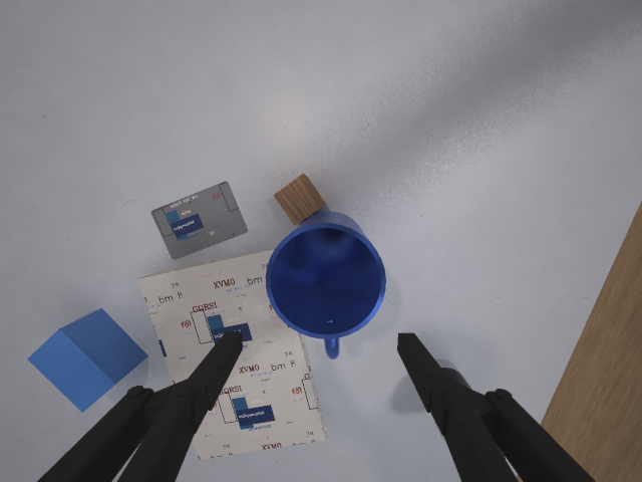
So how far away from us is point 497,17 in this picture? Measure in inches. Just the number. 9.5
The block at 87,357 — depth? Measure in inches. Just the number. 10.3
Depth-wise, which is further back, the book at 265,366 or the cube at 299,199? book
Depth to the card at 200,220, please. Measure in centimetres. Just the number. 28.2
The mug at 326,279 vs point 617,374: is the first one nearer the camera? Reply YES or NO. YES
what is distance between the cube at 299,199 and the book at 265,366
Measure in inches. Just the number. 6.9
